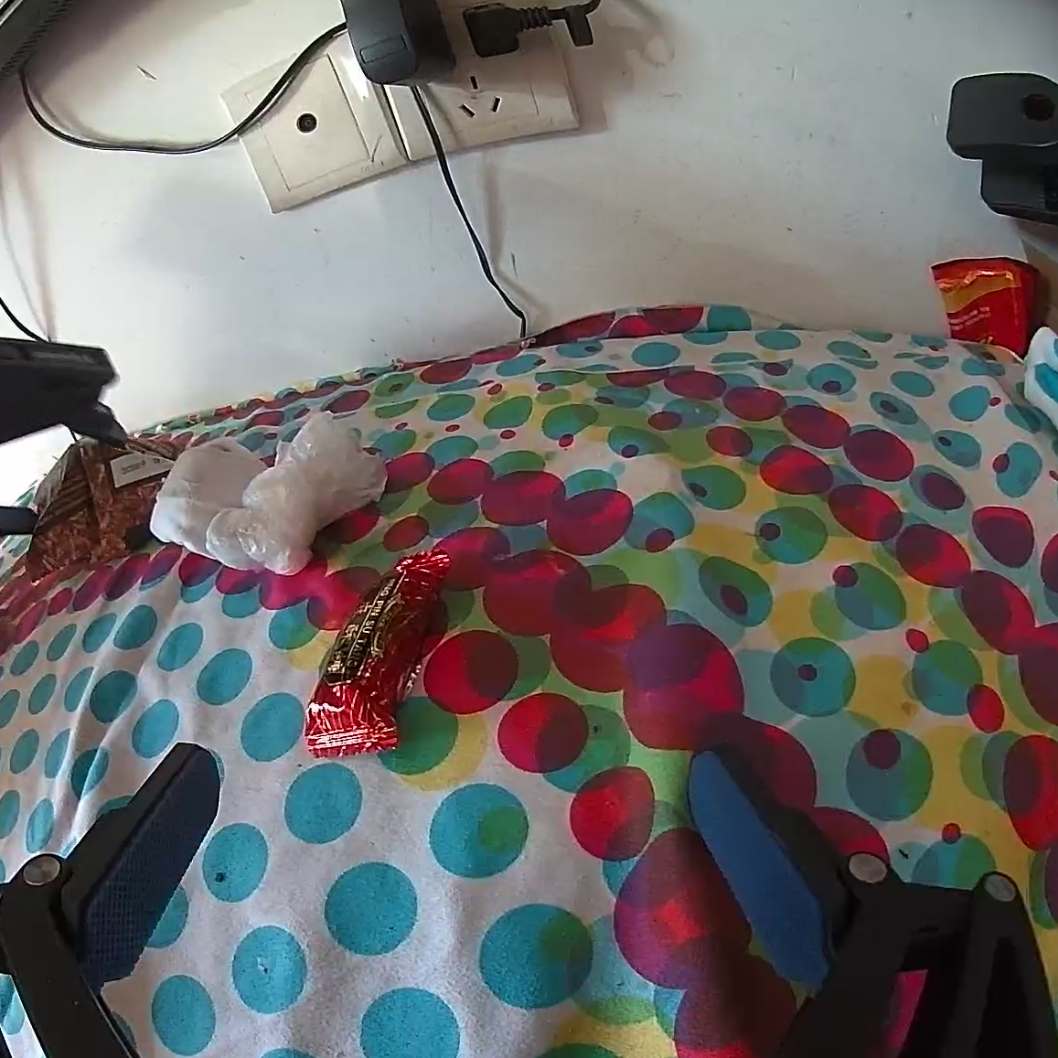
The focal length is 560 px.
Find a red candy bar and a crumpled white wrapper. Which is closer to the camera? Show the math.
Red candy bar: at (368, 664), depth ≈ 15.0 cm
Crumpled white wrapper: at (273, 506), depth ≈ 19.0 cm
Depths: 15.0 < 19.0
Answer: red candy bar
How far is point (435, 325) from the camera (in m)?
0.30
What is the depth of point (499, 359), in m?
0.28
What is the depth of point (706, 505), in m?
0.17
